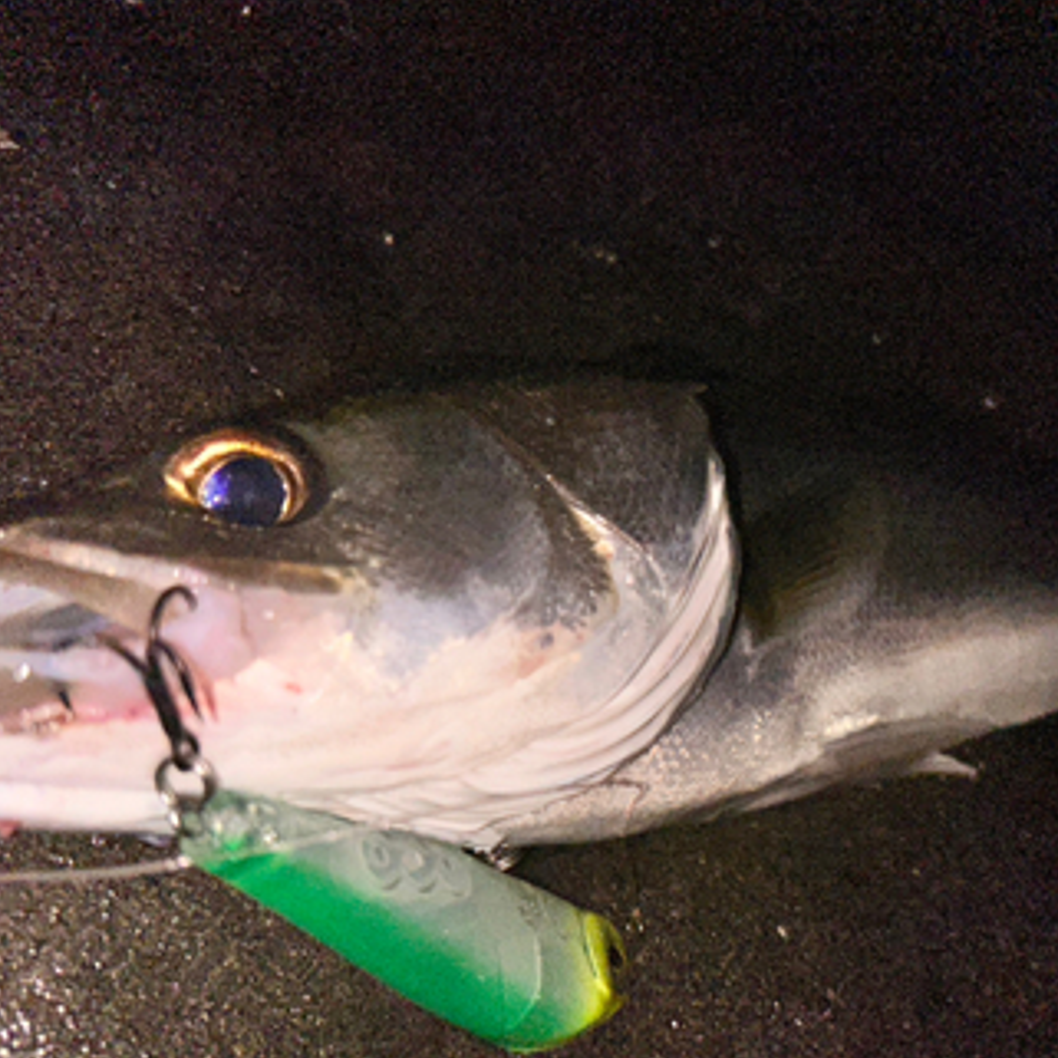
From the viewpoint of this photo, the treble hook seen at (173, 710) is 15.3cm away.
